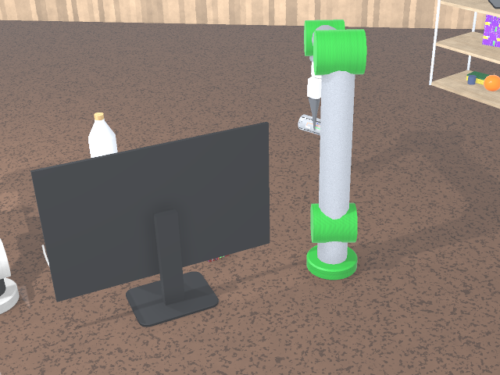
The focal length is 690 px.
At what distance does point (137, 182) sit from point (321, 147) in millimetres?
484

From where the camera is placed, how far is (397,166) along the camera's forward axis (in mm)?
2513

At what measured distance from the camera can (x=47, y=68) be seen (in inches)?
141.17

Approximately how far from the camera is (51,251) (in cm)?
164.1

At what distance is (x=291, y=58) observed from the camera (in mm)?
3636

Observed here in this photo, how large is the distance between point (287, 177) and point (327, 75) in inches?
31.68

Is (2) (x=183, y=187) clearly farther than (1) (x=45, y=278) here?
No

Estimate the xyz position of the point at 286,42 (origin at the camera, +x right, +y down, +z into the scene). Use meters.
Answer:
(0.205, -0.816, 3.882)

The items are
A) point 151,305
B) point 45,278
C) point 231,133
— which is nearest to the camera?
point 231,133

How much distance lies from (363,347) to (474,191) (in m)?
0.900

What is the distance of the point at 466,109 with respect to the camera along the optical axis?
2.966 m

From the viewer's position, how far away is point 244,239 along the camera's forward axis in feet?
6.145

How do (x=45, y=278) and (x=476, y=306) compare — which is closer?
(x=476, y=306)

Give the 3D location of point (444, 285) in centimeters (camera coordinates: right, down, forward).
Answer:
(53.1, 26.8, 188.5)

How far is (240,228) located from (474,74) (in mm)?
1861

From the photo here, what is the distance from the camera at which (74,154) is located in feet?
8.760

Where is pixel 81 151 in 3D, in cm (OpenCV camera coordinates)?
(-65.8, -14.2, 269.3)

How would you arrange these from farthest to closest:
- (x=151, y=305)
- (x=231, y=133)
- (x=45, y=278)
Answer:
(x=45, y=278)
(x=151, y=305)
(x=231, y=133)

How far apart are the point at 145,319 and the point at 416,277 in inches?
29.52

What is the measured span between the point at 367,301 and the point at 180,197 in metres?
0.570

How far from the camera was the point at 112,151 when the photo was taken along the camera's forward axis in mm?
2237

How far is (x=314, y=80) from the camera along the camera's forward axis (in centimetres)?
218.6

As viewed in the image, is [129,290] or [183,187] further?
[129,290]
